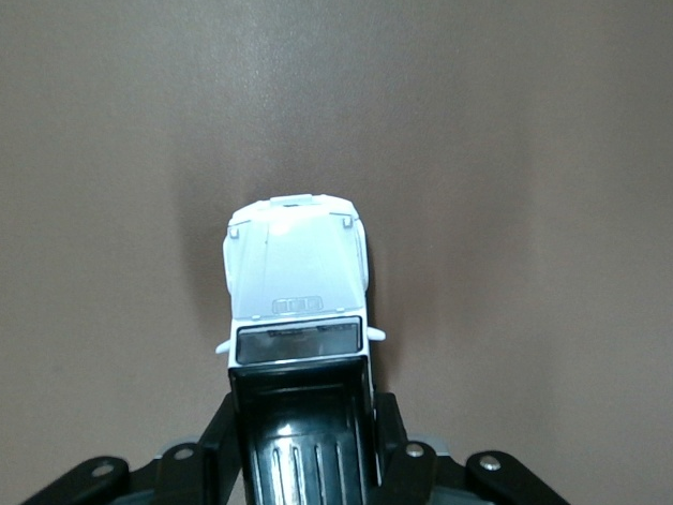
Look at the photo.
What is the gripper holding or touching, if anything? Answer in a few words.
A white toy pickup truck.
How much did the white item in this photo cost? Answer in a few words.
Can't tell from the photo.
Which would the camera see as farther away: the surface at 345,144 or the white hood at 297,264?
the surface at 345,144
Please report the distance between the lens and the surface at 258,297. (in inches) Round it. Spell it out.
six inches
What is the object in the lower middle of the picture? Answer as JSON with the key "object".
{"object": "toy pickup truck"}
